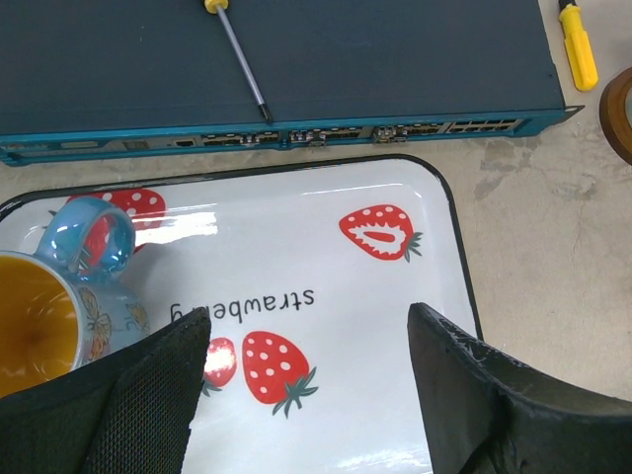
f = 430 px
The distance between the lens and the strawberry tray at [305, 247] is 33 cm.
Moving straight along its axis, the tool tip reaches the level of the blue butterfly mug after 7 cm.
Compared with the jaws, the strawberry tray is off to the left.
